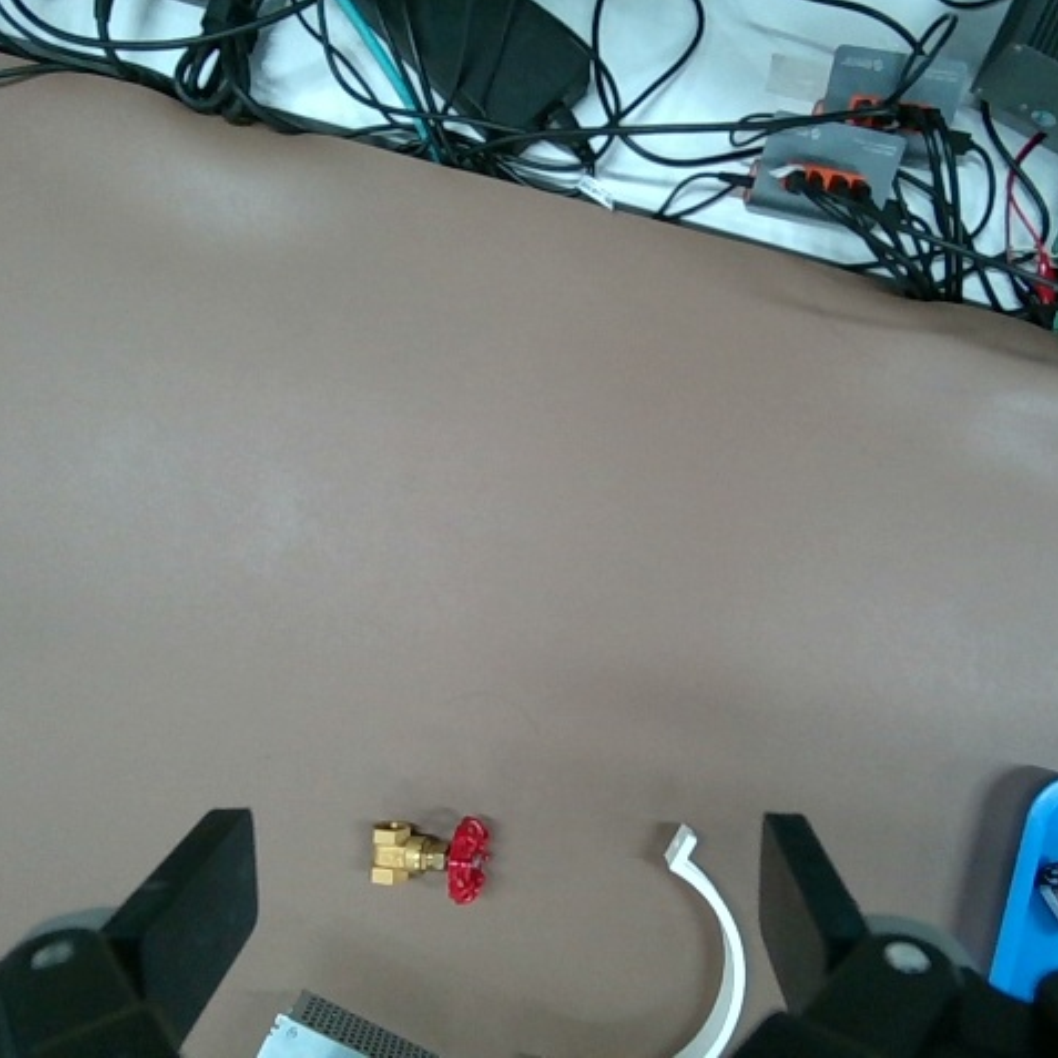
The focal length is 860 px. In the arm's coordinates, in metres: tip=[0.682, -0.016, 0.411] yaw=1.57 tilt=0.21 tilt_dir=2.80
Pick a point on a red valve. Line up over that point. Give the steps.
Red valve: pixel (469, 852)
Where the gripper would land: (505, 696)
Gap right in the image: about -0.023 m
Gap up in the image: about -0.092 m
Image right, in the arm's axes = (cos(yaw), sin(yaw)) = (cos(1.57), sin(1.57)) = (0.001, 1.000)
Image up, in the arm's axes = (-sin(yaw), cos(yaw)) = (-1.000, 0.001)
Move = gap right * image right + gap up * image up = -0.023 * (0.001, 1.000) + (-0.092) * (-1.000, 0.001) = (0.092, -0.023) m
Goal = tip + move = (0.682, -0.016) + (0.092, -0.023) = (0.774, -0.039) m
Distance to move = sqrt(0.092^2 + (-0.023)^2) = 0.095 m
Lined up before moving (within 0.02 m)? 0.095 >= 0.02, so no
